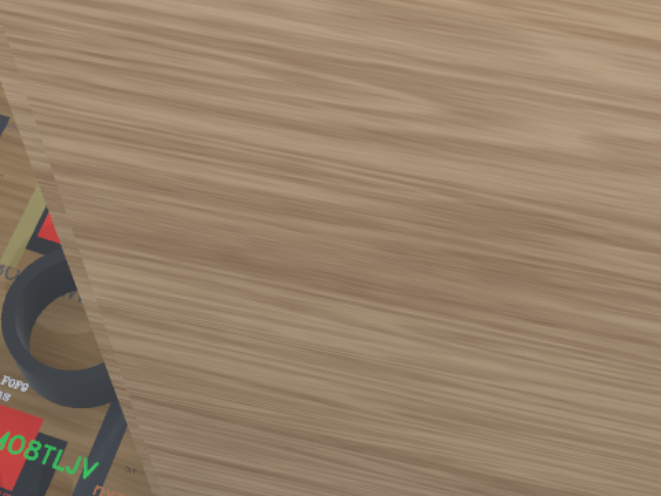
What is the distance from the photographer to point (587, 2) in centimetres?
25.7

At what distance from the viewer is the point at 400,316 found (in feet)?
1.329

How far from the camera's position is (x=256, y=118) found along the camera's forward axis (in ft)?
1.012

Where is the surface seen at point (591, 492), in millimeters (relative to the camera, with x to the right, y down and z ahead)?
(117, 110, 538)

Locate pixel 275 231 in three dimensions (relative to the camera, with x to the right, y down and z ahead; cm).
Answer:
(-1.7, -0.5, 36.6)

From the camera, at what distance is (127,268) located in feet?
1.367

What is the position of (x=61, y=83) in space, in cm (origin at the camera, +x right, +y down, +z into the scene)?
(-7.1, -4.4, 31.2)

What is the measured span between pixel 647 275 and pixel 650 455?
159mm

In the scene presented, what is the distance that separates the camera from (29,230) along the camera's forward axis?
2.694ft

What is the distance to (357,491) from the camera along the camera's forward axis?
621 mm

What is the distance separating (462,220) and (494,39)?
8.5cm

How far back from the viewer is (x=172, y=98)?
0.308 m

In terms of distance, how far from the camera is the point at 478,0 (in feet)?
0.839

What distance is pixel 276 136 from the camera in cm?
31.5
